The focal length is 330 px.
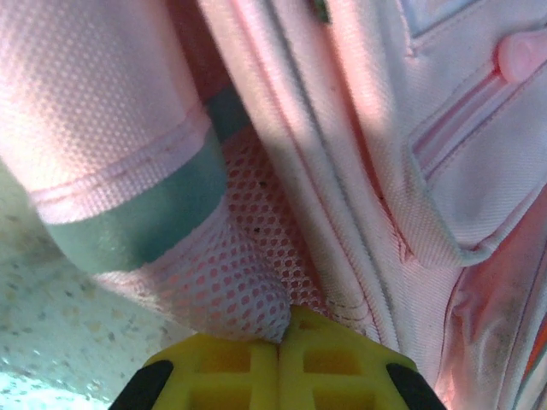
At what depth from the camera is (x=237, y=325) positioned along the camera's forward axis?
2.60 inches

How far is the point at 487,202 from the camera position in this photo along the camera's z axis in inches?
3.60

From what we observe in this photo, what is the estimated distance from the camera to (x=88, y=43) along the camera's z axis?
47 millimetres

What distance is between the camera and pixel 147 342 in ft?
0.391

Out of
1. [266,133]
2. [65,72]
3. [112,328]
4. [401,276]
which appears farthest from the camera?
[112,328]

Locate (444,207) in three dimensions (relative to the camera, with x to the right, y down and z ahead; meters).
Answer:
(0.045, 0.001, 0.086)

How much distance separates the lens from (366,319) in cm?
8.8

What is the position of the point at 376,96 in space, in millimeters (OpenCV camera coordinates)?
(21, -22, 68)

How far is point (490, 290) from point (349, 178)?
0.272 ft

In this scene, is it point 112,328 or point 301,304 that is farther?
point 112,328

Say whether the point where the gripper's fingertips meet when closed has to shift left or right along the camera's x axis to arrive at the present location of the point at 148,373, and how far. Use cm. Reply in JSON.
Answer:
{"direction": "left", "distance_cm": 2.4}

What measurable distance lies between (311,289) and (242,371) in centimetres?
2.9

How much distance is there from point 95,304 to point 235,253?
0.066m

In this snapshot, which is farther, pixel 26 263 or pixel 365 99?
pixel 26 263

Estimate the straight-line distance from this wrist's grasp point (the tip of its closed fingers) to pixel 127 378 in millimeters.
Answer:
64

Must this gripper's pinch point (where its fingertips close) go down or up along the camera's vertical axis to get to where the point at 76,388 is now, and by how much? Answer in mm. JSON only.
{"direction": "down", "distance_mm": 25}

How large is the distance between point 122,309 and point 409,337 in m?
0.093

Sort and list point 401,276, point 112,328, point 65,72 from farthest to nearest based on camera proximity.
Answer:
point 112,328
point 401,276
point 65,72

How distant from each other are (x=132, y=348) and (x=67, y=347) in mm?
21

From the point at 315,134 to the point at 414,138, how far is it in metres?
0.031

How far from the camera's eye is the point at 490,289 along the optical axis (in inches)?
4.60

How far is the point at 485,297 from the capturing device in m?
0.118

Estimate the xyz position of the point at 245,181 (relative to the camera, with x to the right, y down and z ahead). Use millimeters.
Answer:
(-7, -5, 79)

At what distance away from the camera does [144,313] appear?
0.117 m

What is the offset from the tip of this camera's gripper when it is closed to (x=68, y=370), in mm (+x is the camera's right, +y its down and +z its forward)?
(-65, 18, 10)

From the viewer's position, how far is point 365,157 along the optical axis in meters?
0.076

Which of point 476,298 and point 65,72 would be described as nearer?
point 65,72
